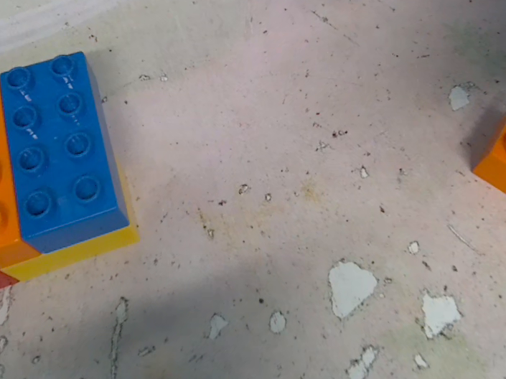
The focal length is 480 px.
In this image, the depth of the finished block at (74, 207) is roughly 162mm.
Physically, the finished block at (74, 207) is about 65mm in length.
